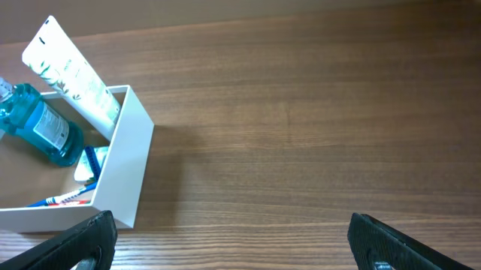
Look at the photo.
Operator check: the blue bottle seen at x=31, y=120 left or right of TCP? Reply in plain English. The blue bottle seen at x=31, y=120? left.
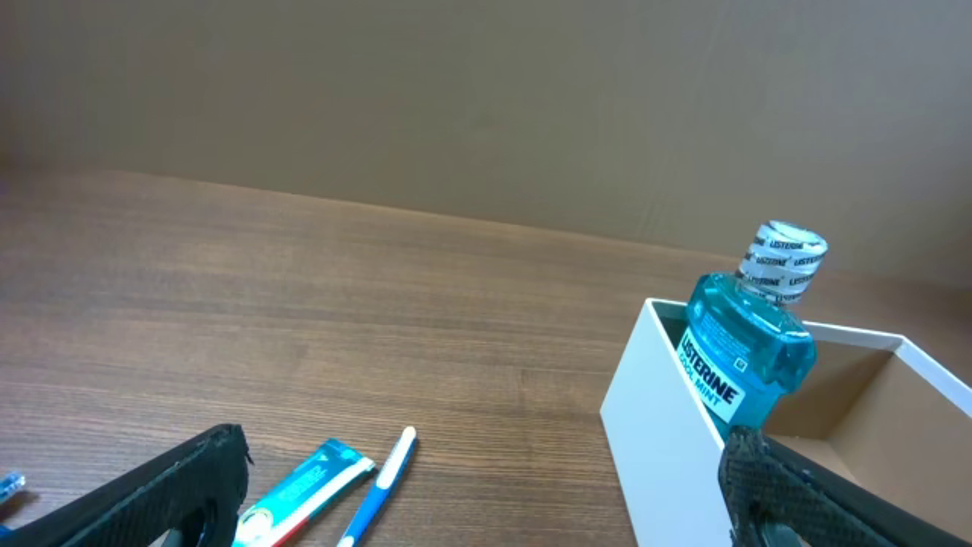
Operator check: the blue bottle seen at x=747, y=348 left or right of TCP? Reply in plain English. The blue bottle seen at x=747, y=348? right.
